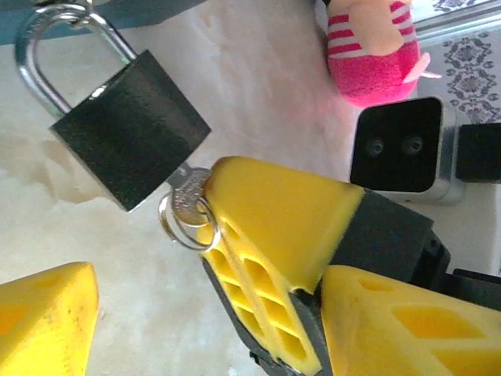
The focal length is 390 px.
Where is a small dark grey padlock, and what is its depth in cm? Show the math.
Location: (135, 129)
Edge pixels: (31, 16), (174, 171)
Span in pixels = √((174 - 31)² + (171 - 16)²) = 211 px
Physical span ≈ 5.2 cm
Depth = focal length × physical span / span in pixels = 390 × 5.2 / 211 = 9.6 cm
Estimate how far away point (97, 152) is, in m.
0.098
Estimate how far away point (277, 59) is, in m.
0.272
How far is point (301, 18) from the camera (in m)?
0.314
